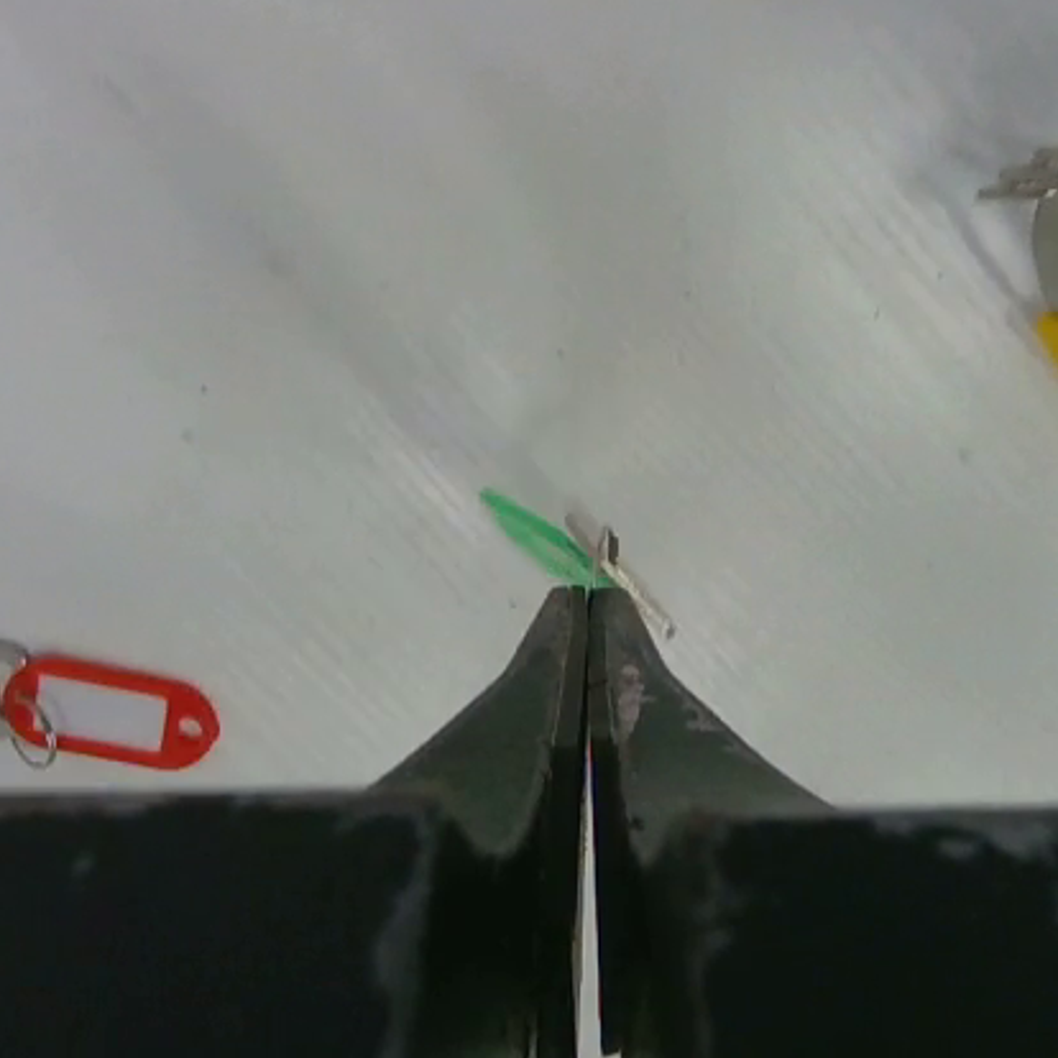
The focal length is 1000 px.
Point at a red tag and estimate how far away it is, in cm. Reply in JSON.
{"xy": [123, 716], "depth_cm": 23.1}
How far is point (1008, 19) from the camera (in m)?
0.19
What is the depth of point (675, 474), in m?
0.22
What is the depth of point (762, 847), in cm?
3.2
